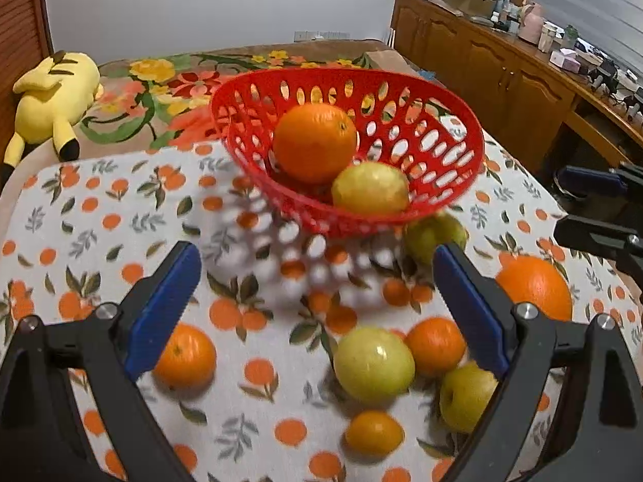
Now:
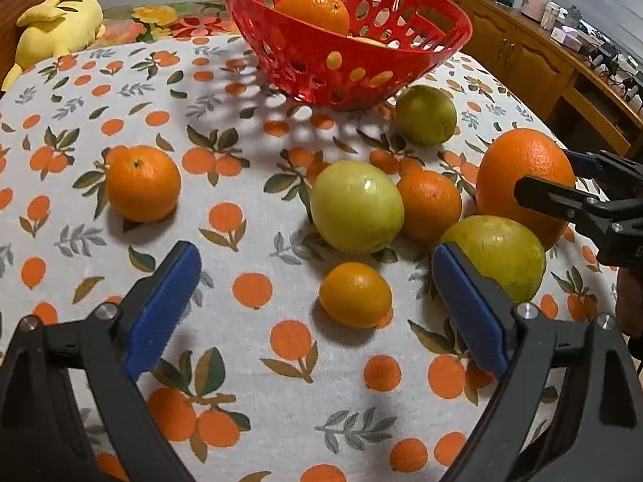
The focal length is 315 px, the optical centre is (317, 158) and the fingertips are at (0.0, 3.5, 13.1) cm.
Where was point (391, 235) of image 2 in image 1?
[403, 388]
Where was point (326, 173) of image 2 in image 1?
[346, 344]
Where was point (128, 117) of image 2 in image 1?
[146, 261]
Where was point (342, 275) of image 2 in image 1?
[364, 424]
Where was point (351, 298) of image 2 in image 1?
[371, 442]
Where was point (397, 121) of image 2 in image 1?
[408, 242]
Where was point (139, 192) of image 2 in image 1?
[183, 372]
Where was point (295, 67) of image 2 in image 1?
[308, 209]
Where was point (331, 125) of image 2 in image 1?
[345, 257]
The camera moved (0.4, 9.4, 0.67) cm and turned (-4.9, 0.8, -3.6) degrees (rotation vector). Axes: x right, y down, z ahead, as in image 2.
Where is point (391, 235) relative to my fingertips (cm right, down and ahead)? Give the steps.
In image 1: (403, 388)
Lens distortion: too large to triangulate
Depth by eye ≈ 15.9 cm
Right of the camera ≈ 3.9 cm
Down from the camera ≈ 4.0 cm
From the fingertips = (right, down, depth) - fingertips = (3.9, 4.0, 15.9) - (0.0, 3.5, 13.1) = (3.9, 0.5, 2.8) cm
Between the fingers? no
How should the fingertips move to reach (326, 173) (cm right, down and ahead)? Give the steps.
In image 1: (346, 344)
Lens distortion: too large to triangulate
Depth by eye ≈ 17.1 cm
Right of the camera = (x - centre x) × depth / focal length = (326 - 317) × 17.1 / 315 = 0.5 cm
Down from the camera = (y - centre y) × depth / focal length = (173 - 158) × 17.1 / 315 = 0.8 cm
From the fingertips = (right, down, depth) - fingertips = (0.5, 0.8, 17.1) - (0.0, 3.5, 13.1) = (0.5, -2.7, 4.0) cm
Between the fingers? no
